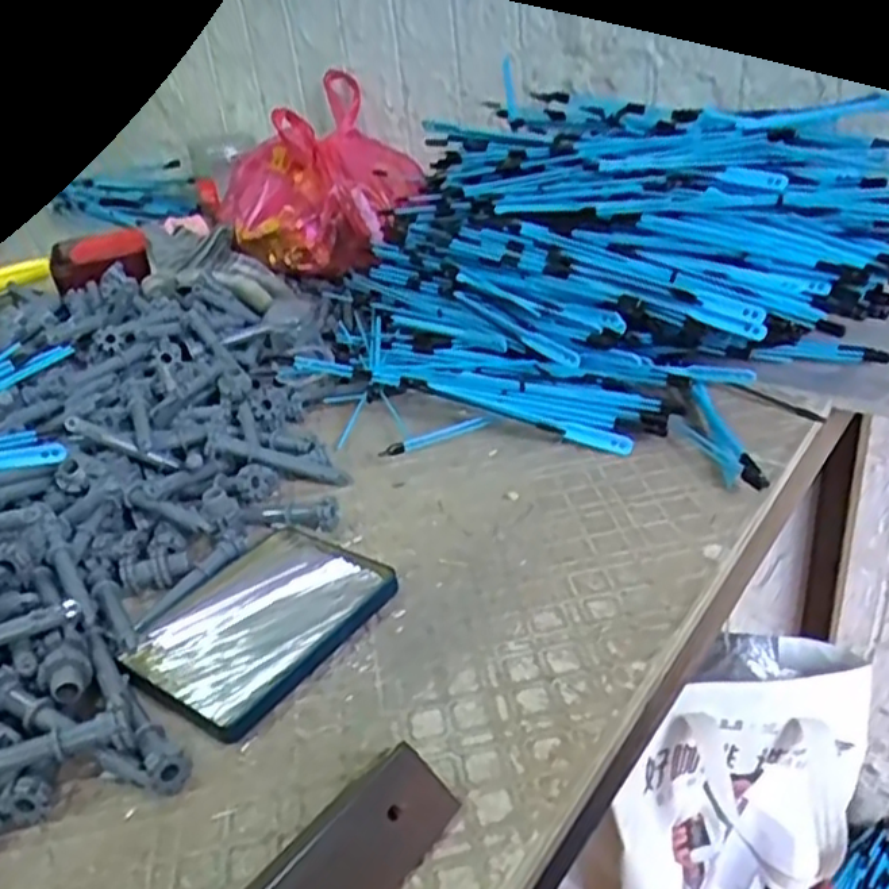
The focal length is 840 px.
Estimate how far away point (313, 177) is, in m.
0.84
